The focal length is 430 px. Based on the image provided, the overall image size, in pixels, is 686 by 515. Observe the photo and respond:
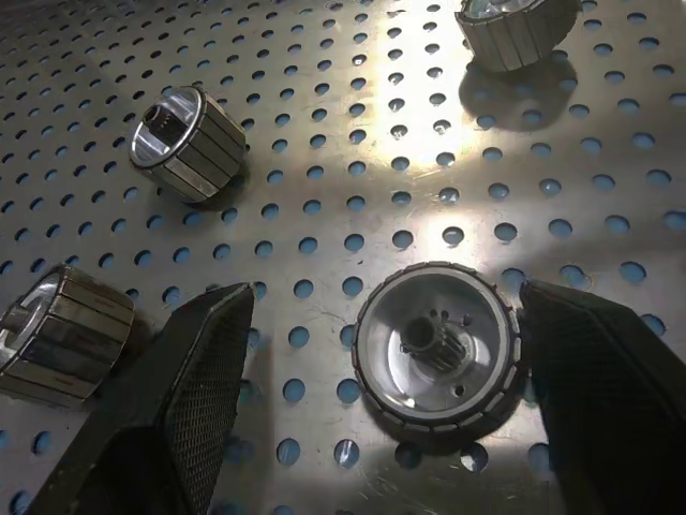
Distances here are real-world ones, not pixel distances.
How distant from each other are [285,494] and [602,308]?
80 millimetres

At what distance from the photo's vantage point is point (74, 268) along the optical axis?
11.4cm

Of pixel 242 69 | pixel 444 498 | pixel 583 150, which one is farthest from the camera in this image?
pixel 242 69

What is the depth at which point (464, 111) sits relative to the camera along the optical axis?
145 millimetres

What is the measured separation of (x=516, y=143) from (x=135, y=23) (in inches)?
8.50

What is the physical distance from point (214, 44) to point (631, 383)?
21.4cm

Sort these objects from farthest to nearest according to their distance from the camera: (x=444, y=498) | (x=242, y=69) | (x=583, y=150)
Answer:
(x=242, y=69) → (x=583, y=150) → (x=444, y=498)

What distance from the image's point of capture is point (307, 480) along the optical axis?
0.099 metres

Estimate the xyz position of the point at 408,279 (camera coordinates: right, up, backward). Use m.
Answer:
(0.016, -0.004, -0.101)

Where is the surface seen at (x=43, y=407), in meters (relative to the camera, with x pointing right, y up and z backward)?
(-0.090, -0.044, -0.125)

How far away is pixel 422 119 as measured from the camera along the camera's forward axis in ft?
0.483

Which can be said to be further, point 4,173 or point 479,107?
point 4,173

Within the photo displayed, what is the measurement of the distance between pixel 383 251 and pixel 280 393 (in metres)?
0.049

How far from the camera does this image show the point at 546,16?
12.9 cm

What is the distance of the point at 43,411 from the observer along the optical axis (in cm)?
12.4

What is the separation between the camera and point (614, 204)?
11.5 centimetres

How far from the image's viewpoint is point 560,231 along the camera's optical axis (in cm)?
11.5

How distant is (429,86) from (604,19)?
67mm

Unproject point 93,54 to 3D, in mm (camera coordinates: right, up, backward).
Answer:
(-134, 111, -222)

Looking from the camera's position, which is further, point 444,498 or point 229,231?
point 229,231

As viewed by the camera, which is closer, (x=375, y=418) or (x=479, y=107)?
(x=375, y=418)

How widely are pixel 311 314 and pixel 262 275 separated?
0.072ft

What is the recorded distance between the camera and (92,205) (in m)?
0.163
